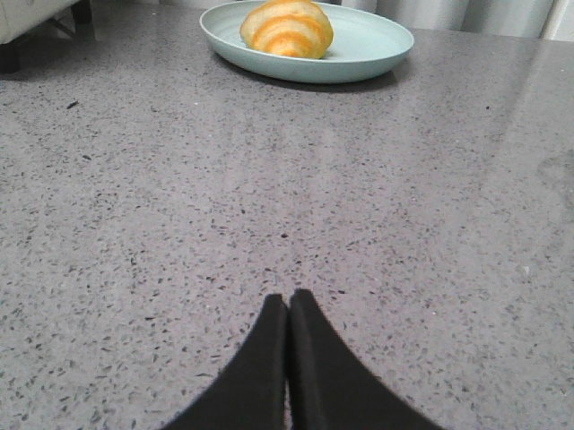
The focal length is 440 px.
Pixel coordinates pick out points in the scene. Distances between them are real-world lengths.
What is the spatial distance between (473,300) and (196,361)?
122mm

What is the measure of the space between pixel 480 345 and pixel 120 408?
136mm

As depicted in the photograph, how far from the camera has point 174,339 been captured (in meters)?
0.166

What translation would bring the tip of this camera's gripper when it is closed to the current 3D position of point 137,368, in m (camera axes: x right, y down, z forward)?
(-0.054, 0.026, 0.038)

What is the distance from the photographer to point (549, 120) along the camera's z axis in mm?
363

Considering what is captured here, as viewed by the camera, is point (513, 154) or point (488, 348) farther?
point (513, 154)

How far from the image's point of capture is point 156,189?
0.239m

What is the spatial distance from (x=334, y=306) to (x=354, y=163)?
4.70 inches

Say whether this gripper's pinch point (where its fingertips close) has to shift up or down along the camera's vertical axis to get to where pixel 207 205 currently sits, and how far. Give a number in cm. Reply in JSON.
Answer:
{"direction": "up", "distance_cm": 3.2}

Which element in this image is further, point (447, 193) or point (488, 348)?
point (447, 193)

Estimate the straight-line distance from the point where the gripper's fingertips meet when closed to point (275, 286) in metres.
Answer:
0.075

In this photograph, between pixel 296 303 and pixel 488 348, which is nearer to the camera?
pixel 296 303

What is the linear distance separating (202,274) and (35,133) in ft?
0.536

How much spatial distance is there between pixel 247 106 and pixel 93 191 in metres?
0.141

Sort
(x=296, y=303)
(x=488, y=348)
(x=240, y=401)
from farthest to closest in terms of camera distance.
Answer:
(x=488, y=348), (x=296, y=303), (x=240, y=401)

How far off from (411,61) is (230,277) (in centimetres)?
34.6

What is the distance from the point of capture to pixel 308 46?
1.238 ft

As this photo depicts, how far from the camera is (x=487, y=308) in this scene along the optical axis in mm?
193

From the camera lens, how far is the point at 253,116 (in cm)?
32.0

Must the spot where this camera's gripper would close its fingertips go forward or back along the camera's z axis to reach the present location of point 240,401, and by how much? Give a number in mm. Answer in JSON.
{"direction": "back", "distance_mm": 49}

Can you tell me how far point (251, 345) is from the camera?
3.39 inches

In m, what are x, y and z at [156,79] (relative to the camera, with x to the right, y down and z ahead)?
(-0.109, -0.103, 0.358)

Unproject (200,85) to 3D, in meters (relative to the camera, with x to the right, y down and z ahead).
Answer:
(-0.073, -0.097, 0.356)

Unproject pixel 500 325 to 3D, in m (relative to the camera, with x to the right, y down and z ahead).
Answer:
(0.089, 0.050, 0.186)

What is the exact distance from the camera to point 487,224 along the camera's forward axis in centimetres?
24.1

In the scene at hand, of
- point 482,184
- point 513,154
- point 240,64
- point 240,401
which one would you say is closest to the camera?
point 240,401

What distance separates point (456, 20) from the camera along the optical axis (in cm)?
56.3
